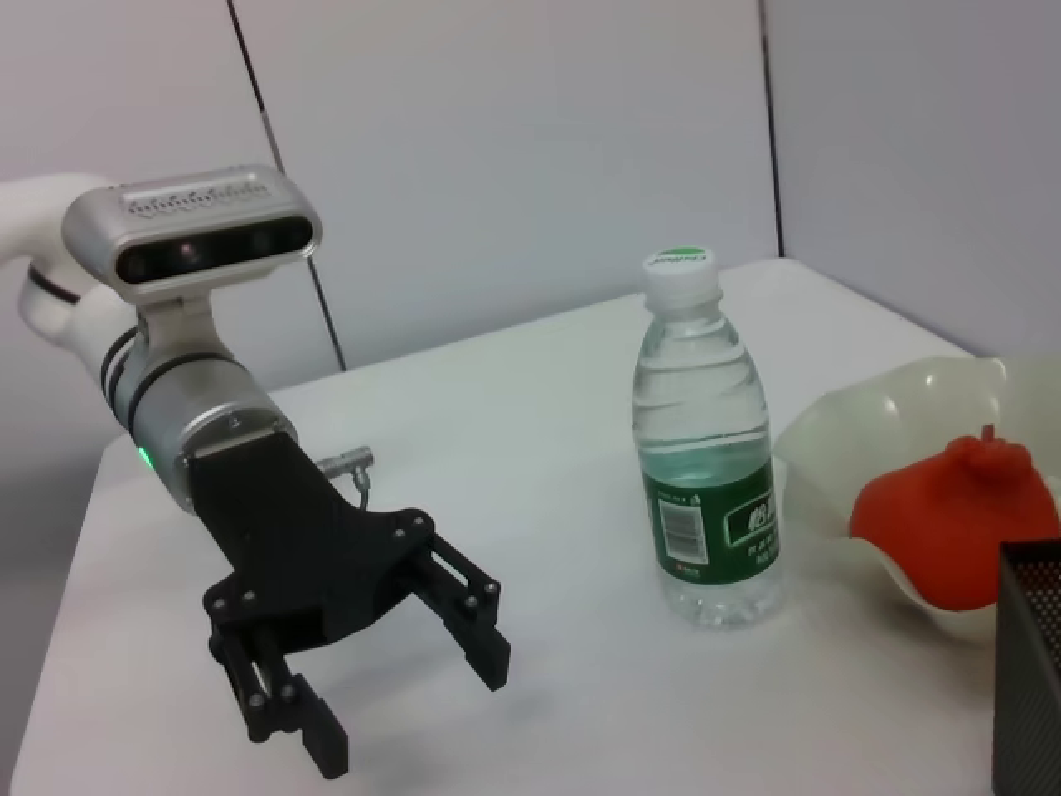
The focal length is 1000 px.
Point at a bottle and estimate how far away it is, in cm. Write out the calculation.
Pixel: (705, 450)
Edges: (670, 251), (740, 624)
Size in the image = √((740 - 670)² + (624 - 251)²) = 380 px
True size ≈ 18.0 cm
Depth = focal length · true size / size in the image = 1000 · 18.0 / 380 = 47.4 cm
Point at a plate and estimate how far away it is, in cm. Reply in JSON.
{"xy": [896, 431], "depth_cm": 55.1}
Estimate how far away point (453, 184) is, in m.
0.827
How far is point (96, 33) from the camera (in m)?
0.727
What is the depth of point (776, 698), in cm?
43.4
